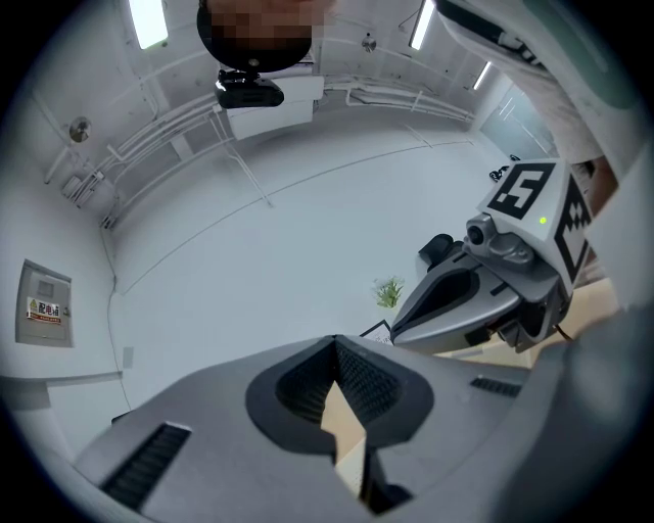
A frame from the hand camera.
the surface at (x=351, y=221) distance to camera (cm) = 119.3
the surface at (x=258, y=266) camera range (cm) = 100.1
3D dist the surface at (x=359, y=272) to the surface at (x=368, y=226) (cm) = 39.4
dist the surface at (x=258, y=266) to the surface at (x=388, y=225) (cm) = 105.9
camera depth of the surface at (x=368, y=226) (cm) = 119.2
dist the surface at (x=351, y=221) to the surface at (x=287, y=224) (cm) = 49.2
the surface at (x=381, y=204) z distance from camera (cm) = 128.6
